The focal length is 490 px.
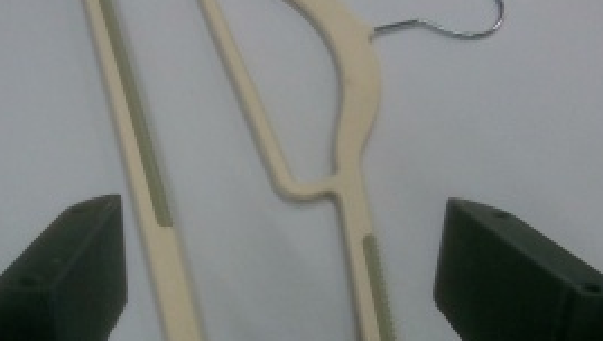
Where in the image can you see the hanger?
(350, 93)

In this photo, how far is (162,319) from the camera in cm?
17.1

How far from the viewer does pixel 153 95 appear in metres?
0.220

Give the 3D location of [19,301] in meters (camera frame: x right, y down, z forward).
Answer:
(-0.039, 0.018, 0.061)

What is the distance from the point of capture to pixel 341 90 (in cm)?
23.4

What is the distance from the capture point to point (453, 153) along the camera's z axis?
0.743ft

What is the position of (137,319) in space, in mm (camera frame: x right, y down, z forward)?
(-61, 55, 171)

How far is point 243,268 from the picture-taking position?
0.187m

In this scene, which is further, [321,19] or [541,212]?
[321,19]

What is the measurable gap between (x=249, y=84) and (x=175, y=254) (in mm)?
89

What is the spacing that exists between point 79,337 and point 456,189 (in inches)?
7.00

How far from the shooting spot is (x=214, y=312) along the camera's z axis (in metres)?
0.177

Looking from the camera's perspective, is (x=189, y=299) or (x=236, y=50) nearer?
(x=189, y=299)

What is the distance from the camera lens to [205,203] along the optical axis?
0.198 m

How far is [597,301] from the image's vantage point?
72 mm

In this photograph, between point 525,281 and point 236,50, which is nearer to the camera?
point 525,281

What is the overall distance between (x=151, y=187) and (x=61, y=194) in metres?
0.038

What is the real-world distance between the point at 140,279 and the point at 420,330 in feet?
0.352
